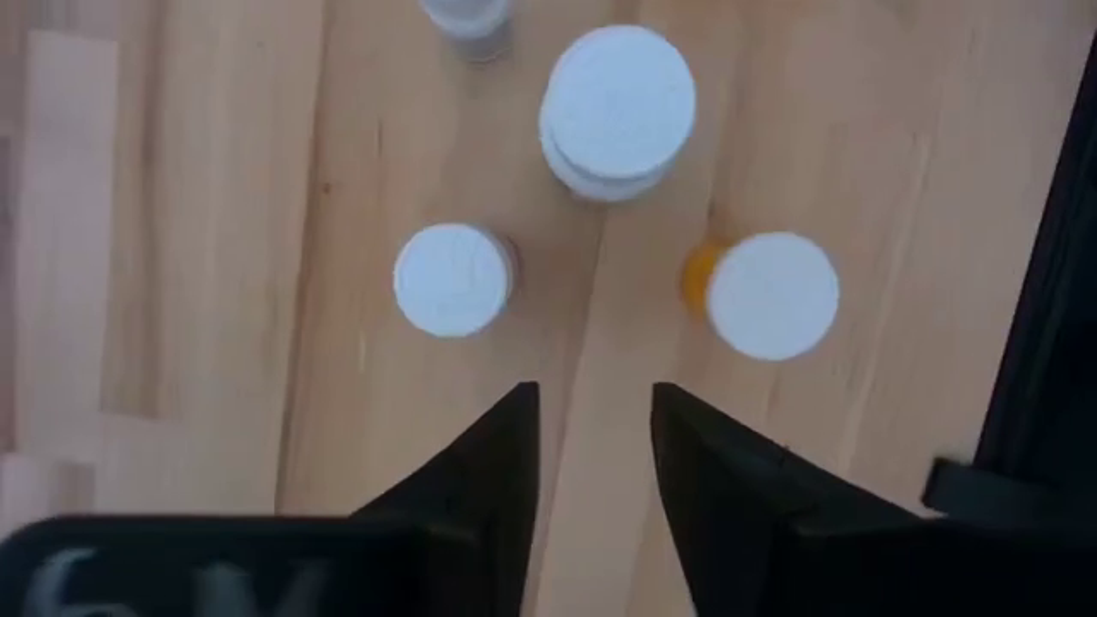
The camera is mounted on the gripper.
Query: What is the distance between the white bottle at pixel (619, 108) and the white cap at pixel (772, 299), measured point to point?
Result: roughly 9.1cm
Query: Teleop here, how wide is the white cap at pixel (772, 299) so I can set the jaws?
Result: roughly 4.8cm
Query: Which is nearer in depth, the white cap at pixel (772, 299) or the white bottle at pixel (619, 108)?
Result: the white bottle
